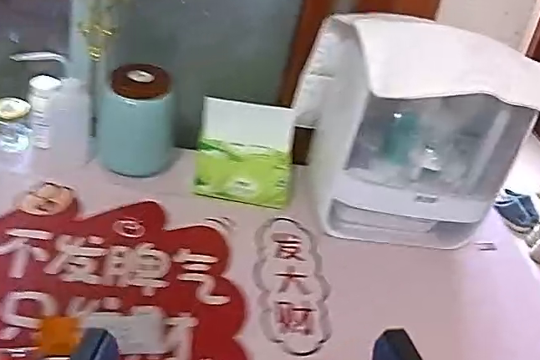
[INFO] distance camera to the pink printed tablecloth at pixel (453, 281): 66.4 cm
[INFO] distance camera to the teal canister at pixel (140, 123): 66.3 cm
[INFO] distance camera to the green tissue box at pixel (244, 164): 68.3 cm
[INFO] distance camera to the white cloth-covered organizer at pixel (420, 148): 61.2 cm
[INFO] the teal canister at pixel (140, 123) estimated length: 15.8 cm
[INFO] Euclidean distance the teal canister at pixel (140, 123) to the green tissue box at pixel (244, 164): 15.0 cm
